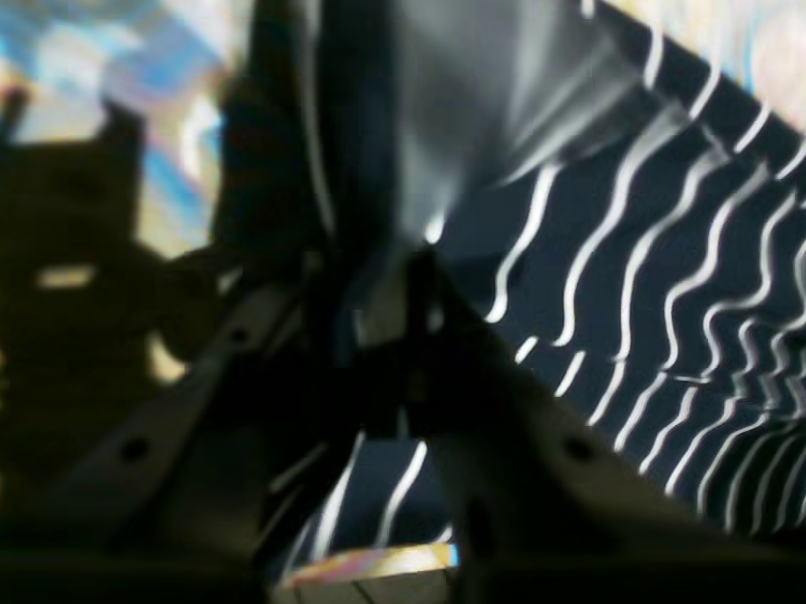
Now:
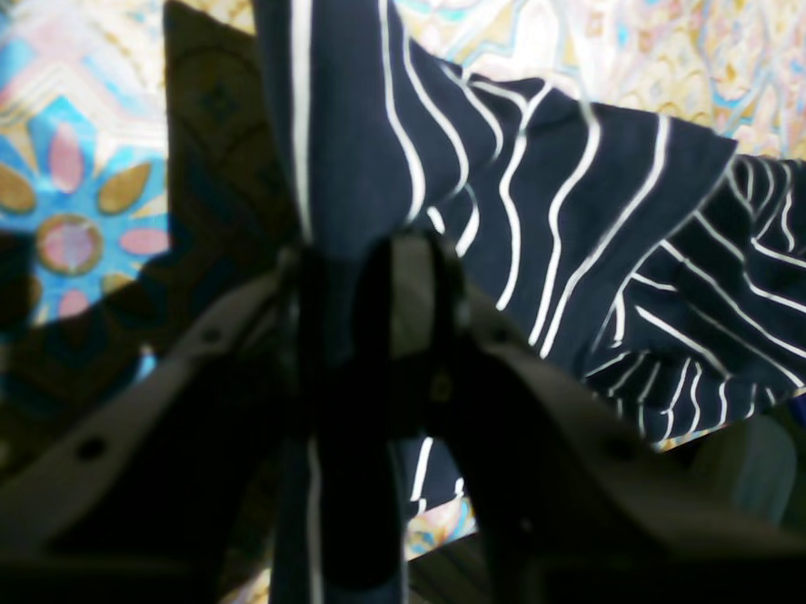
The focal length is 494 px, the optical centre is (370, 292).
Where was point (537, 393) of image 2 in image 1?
on the gripper
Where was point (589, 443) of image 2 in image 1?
on the gripper
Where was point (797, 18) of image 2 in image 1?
out of view
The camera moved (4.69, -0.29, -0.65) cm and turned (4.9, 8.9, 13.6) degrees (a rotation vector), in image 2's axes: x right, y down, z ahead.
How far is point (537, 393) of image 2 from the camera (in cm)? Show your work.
In image 1: it moves with the camera, so can't triangulate
Depth ≈ 7.3 cm
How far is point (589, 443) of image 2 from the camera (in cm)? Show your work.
In image 1: it moves with the camera, so can't triangulate
Depth ≈ 6.4 cm
